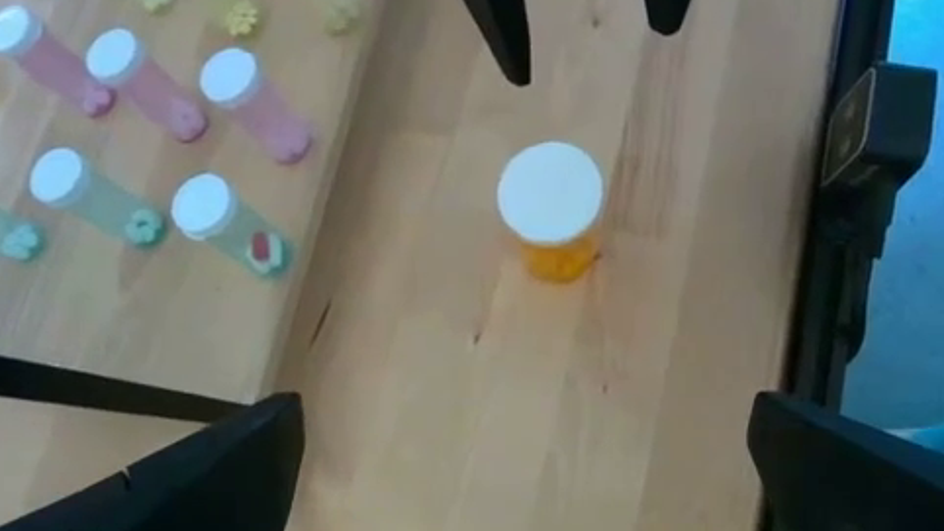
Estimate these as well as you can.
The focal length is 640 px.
If the image were flipped so that left becomes right, which side of the white cap at (x=551, y=175) would the pink bottle at (x=120, y=63) be on, left or right?
right

Does the pink bottle at (x=120, y=63) come after or before the image centre in a left-to-right scan?
before

